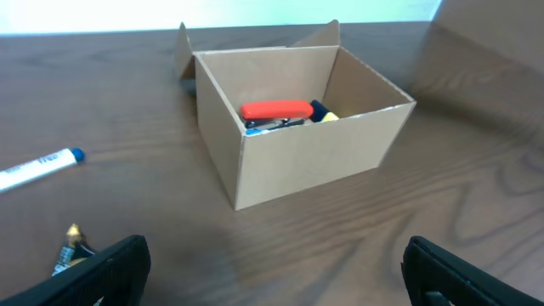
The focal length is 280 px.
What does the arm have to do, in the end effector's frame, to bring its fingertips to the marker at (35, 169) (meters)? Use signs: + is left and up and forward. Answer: [0.224, -0.055, 0.153]
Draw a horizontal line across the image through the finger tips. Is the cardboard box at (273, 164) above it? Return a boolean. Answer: true
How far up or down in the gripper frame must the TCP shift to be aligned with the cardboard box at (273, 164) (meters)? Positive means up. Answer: -0.043
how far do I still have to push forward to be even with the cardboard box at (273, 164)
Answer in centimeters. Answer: 14.2
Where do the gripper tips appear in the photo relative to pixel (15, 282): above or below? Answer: above
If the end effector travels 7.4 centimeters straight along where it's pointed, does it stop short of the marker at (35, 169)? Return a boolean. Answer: true
